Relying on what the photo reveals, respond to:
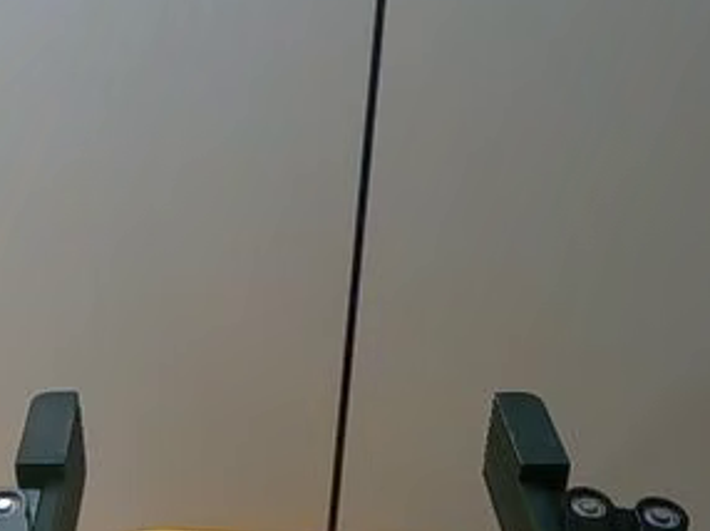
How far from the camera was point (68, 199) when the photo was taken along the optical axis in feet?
1.47

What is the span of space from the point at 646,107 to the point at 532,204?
67 millimetres

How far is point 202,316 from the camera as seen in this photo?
466 millimetres

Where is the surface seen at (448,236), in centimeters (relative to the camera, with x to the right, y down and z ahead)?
(4.2, -1.4, 46.7)

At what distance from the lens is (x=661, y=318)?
483 millimetres

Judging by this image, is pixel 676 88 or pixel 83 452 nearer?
pixel 83 452

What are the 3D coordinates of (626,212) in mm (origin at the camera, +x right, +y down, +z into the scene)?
(124, -25, 471)

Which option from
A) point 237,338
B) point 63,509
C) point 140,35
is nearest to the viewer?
point 63,509

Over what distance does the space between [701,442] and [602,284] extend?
94 millimetres

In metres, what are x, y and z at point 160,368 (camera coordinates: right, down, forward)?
(-0.095, 0.050, 0.470)

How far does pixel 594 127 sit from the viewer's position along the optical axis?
46.1 cm

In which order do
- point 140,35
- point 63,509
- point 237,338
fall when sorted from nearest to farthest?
1. point 63,509
2. point 140,35
3. point 237,338

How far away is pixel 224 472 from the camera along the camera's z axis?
19.06 inches

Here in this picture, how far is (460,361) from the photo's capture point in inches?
18.92

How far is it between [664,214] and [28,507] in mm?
385

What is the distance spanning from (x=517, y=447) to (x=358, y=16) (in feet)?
1.04

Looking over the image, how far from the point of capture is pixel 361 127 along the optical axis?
1.490 feet

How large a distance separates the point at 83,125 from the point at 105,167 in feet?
0.07

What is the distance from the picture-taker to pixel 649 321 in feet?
1.58

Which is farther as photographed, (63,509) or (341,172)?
(341,172)

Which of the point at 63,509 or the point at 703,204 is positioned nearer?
the point at 63,509

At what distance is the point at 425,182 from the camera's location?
1.513ft

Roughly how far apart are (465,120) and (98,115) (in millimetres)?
170
